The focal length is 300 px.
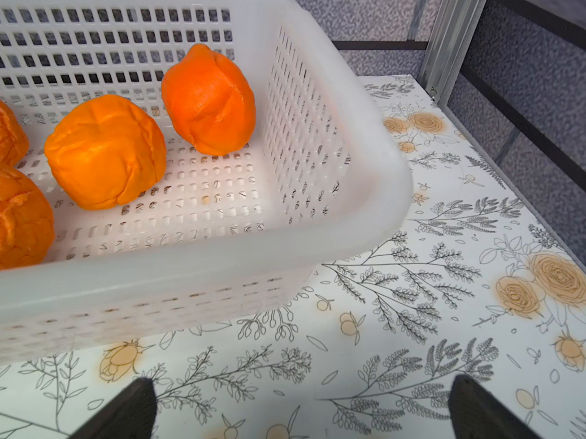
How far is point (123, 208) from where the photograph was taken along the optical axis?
232mm

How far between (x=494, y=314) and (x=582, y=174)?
185 millimetres

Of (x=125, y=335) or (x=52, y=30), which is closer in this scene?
(x=125, y=335)

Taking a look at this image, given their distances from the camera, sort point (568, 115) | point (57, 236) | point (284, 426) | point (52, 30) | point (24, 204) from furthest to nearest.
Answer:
point (568, 115) → point (52, 30) → point (57, 236) → point (24, 204) → point (284, 426)

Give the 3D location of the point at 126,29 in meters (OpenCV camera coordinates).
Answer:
(-0.136, -0.145, 0.250)

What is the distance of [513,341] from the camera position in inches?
7.03

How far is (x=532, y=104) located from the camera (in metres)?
0.315

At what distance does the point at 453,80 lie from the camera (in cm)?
43.1

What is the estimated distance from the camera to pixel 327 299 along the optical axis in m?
0.192

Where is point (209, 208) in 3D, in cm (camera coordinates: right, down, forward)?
(-6.4, -0.8, 23.4)

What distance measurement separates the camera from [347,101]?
14.4 centimetres

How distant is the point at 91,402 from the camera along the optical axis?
0.498 ft

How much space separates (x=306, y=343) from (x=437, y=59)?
0.429 m

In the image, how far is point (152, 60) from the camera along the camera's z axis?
0.267m

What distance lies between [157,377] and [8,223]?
0.367 ft

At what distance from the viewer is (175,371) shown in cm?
16.2

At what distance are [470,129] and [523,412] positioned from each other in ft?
1.148

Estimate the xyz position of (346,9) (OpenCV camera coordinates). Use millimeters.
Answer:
(72, -258, 397)

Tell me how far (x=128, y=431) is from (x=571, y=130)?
387mm

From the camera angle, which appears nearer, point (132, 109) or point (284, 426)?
point (284, 426)

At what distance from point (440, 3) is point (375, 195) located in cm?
43.1

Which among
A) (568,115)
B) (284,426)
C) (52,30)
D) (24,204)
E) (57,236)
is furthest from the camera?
(568,115)

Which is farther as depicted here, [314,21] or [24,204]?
[314,21]
